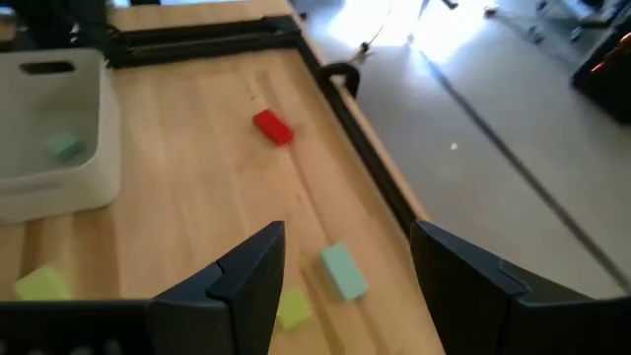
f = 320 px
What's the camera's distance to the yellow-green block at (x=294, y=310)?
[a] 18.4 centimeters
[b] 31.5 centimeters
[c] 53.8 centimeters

b

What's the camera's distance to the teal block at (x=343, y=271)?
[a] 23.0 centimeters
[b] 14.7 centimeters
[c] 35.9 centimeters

c

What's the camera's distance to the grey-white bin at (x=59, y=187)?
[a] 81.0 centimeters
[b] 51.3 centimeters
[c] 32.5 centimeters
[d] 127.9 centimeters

c

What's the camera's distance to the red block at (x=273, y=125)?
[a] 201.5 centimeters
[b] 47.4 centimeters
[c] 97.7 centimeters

b

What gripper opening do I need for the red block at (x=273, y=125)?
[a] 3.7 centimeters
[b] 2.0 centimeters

a

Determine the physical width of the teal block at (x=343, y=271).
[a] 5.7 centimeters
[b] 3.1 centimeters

b

